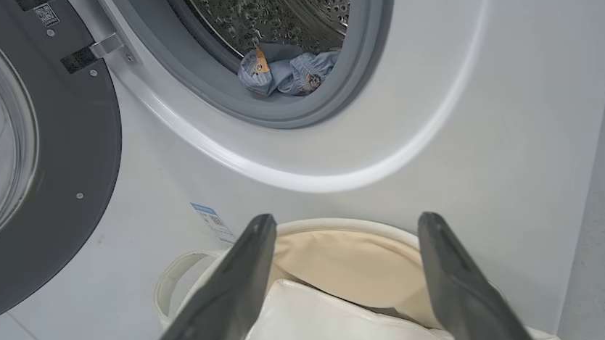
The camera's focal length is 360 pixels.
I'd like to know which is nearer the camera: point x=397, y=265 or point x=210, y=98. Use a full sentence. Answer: When point x=397, y=265 and point x=210, y=98 are compared by distance to the camera, the closer is point x=397, y=265.
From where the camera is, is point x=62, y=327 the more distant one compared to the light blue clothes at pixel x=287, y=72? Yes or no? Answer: yes
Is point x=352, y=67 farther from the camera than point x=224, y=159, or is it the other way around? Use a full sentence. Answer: Ranking point x=352, y=67 and point x=224, y=159 by depth, the farther comes out as point x=224, y=159.
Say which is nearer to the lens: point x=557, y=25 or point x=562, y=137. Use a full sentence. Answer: Out of point x=557, y=25 and point x=562, y=137, closest to the camera is point x=557, y=25.
